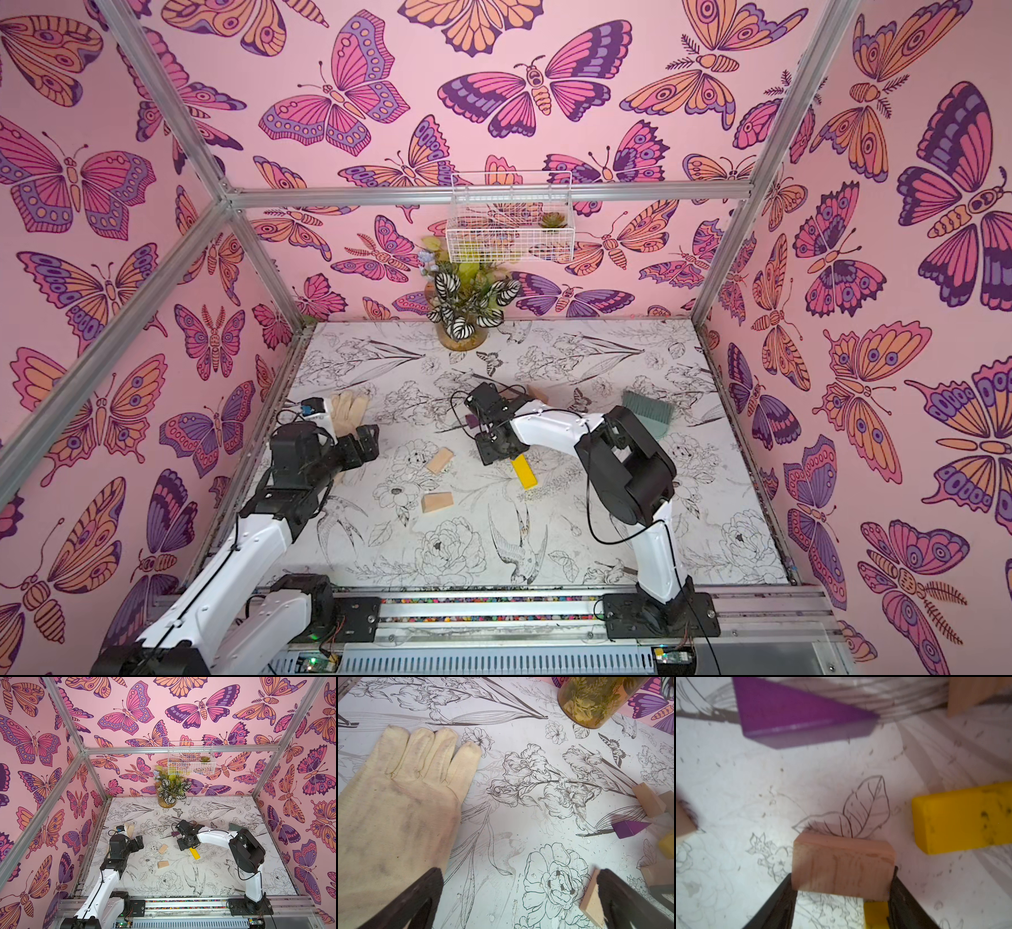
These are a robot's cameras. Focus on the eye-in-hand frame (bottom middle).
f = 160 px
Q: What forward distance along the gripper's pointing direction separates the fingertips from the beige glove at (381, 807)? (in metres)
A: 0.097 metres
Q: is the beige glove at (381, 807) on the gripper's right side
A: No
